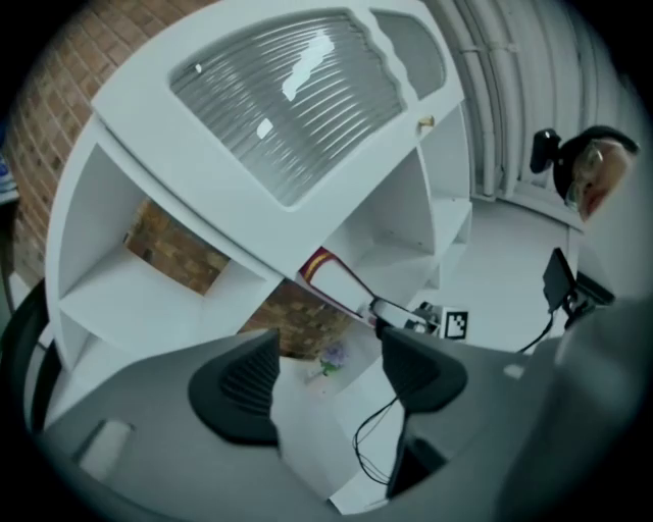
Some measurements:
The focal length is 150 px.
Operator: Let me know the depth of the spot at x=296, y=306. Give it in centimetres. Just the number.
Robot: 65.5
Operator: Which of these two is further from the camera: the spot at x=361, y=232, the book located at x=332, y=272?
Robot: spot at x=361, y=232
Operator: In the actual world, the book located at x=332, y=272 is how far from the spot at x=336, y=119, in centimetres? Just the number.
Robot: 18.8
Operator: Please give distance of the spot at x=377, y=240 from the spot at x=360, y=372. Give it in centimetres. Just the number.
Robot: 65.2
